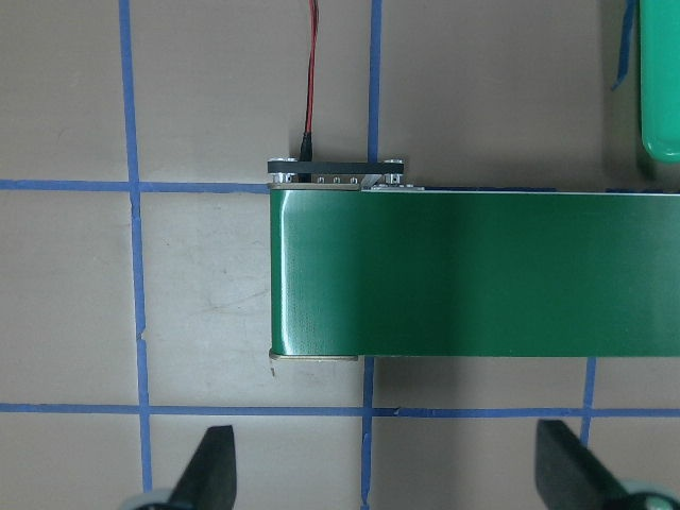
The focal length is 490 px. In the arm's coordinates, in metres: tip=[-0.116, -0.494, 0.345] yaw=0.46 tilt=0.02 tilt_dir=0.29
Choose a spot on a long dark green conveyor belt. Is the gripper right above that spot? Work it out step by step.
Long dark green conveyor belt: at (384, 273)
Going straight down, the gripper lands at: (352, 284)
Offset right in the picture ≈ 0.029 m
Offset up in the picture ≈ 0.010 m
Picture right, in the arm's axes = (cos(yaw), sin(yaw)) = (cos(0.46), sin(0.46)) = (0.896, 0.444)
Picture up, in the arm's axes = (-sin(yaw), cos(yaw)) = (-0.444, 0.896)
Move = offset right * picture right + offset up * picture up = 0.029 * (0.896, 0.444) + 0.010 * (-0.444, 0.896) = (0.022, 0.022) m
Goal = tip + move = (-0.116, -0.494) + (0.022, 0.022) = (-0.094, -0.472) m
Length of the move = sqrt(0.022^2 + 0.022^2) = 0.031 m
Lined up (within 0.02 m)? 0.031 >= 0.02, so no
